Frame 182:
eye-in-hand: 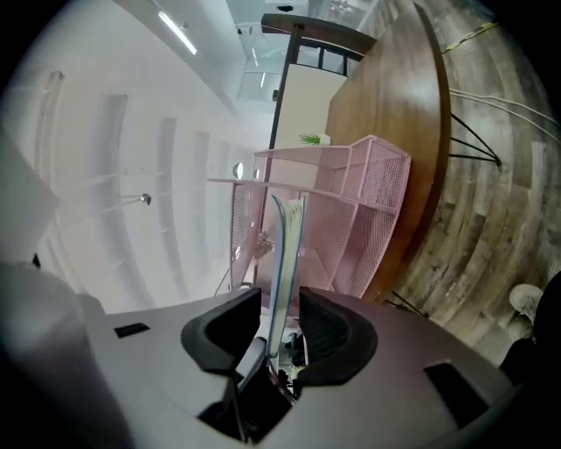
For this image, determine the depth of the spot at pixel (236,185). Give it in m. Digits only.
0.154
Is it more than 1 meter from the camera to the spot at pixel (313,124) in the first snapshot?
No.
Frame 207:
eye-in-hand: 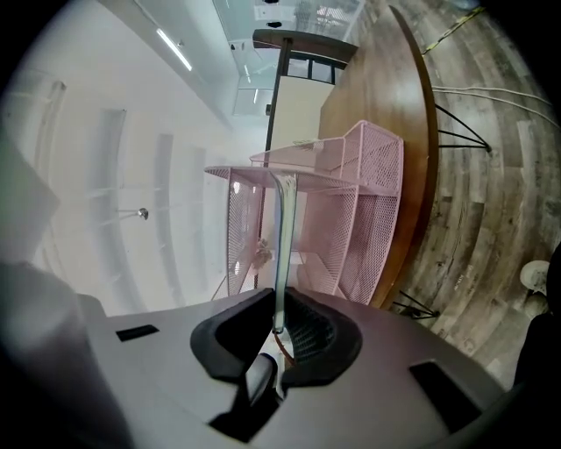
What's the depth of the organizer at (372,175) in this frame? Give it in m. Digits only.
0.149
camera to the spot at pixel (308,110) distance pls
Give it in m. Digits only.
0.599
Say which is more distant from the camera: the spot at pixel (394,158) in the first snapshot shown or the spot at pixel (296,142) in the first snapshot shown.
spot at pixel (296,142) in the first snapshot shown
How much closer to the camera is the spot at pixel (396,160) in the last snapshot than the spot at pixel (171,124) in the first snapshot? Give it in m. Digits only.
1.969
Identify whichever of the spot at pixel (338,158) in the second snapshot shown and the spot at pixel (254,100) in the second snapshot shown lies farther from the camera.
spot at pixel (254,100) in the second snapshot shown
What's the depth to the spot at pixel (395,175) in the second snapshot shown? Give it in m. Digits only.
0.148
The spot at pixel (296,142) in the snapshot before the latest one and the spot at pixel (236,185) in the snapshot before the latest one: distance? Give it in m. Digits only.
0.623
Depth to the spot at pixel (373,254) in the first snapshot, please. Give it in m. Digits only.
0.198
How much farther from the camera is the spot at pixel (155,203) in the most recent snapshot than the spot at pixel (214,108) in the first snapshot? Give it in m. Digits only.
0.331
